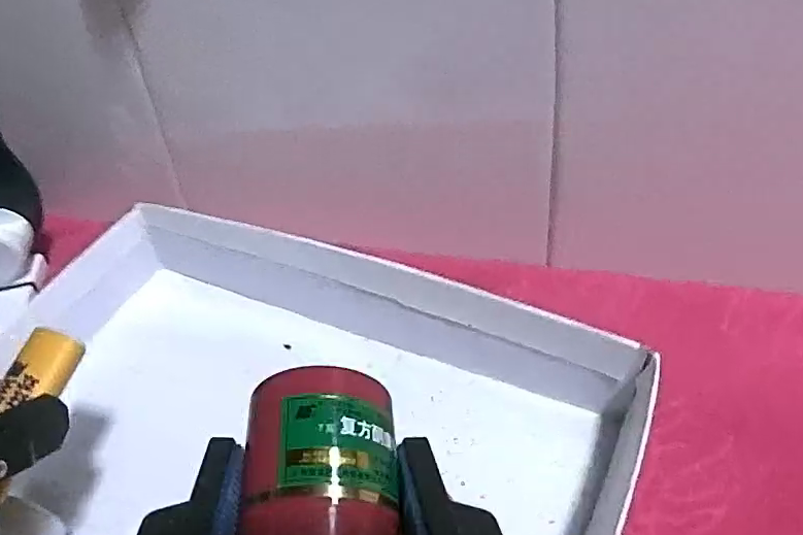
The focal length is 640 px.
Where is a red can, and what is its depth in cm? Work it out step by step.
Position in the image: (321, 460)
Edges: (242, 489), (398, 489)
Apparent span = 398 - 242 = 156 px
Physical span ~ 2.7 cm
Depth = focal length * physical span / apparent span = 640 * 2.7 / 156 = 11.1 cm
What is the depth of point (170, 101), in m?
0.303
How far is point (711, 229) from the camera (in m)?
0.247
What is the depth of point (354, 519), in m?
0.097
